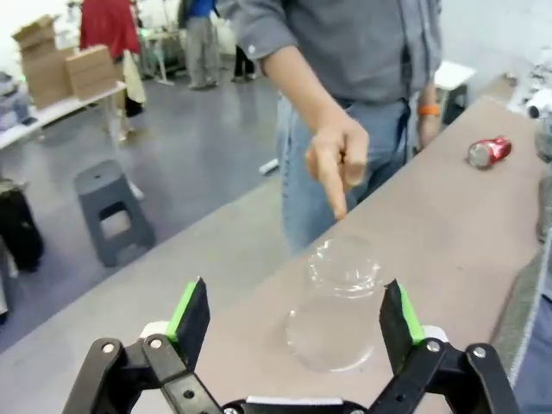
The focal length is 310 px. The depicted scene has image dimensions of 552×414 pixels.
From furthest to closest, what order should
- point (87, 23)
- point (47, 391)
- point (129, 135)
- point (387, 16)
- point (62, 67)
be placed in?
point (129, 135) → point (87, 23) → point (62, 67) → point (47, 391) → point (387, 16)

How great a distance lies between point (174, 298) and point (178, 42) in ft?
14.333

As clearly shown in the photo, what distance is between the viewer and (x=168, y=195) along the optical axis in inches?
76.40

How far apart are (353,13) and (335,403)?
518 mm

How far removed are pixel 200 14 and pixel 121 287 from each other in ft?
10.731

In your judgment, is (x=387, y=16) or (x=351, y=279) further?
(x=387, y=16)

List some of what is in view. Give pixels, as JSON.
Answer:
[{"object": "clear plastic cup", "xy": [335, 305]}]

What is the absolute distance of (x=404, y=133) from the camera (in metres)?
0.603

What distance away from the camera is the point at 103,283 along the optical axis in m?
1.383

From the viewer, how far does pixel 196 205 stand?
1851mm

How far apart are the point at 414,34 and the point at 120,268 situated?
1581 mm

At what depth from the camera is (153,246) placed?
1594 millimetres

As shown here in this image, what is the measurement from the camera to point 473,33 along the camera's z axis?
2.523 meters

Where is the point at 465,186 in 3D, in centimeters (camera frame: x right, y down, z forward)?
(32.6, -4.4, 48.7)

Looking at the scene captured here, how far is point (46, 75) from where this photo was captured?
1316 mm

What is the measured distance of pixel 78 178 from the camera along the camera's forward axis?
1.327 m

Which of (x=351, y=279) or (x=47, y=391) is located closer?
(x=351, y=279)

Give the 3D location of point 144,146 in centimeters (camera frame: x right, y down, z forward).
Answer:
(-118.1, -56.6, 250.9)
